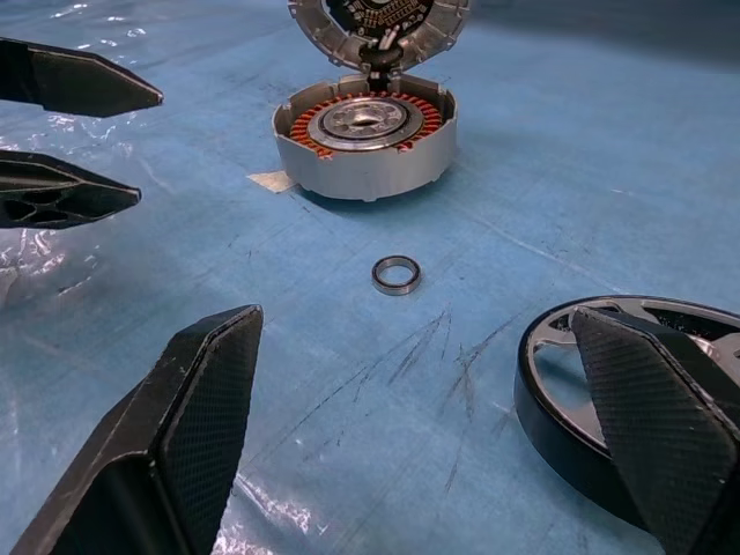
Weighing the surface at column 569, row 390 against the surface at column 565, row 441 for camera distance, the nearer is the surface at column 565, row 441.
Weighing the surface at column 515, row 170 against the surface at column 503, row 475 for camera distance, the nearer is the surface at column 503, row 475.
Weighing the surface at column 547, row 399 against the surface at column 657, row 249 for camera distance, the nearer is the surface at column 547, row 399.
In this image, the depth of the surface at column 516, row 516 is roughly 12.4 centimeters.
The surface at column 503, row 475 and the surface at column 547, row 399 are 3.1 centimeters apart.
